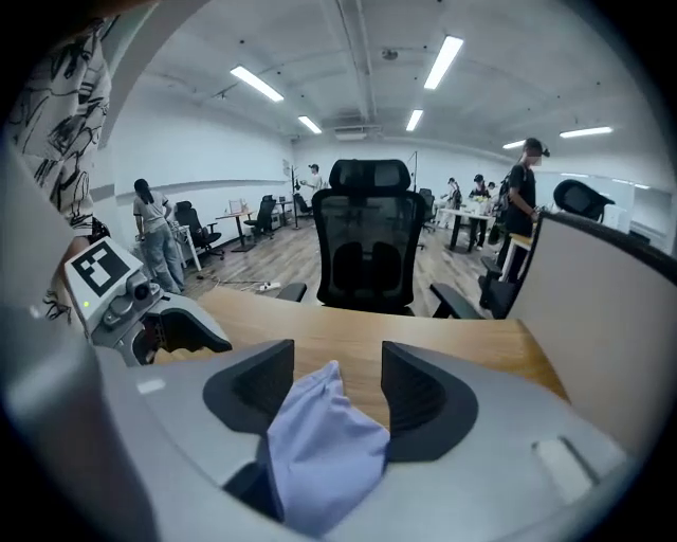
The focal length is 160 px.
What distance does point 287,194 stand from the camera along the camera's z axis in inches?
216.87

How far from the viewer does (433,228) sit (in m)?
4.233

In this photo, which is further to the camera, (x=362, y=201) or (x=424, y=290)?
(x=424, y=290)

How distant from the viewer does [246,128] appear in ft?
10.280

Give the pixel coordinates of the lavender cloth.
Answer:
(323, 446)

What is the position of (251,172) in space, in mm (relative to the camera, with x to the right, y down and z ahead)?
(-2352, -2524, 3699)

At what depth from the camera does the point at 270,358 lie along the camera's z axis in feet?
0.215

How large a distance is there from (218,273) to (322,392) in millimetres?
2650

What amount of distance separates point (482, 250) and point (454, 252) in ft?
3.032

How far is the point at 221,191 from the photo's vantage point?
2.994m

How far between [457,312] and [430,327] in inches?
8.75

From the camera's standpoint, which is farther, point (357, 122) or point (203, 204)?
point (357, 122)

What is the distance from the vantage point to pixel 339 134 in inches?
172.47

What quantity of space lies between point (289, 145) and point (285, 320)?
6.757m

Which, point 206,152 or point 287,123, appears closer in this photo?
point 206,152

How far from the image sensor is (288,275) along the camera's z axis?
6.715ft

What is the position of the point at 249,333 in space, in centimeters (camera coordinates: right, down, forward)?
(-16.8, 13.1, 26.8)

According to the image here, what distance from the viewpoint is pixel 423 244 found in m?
3.129
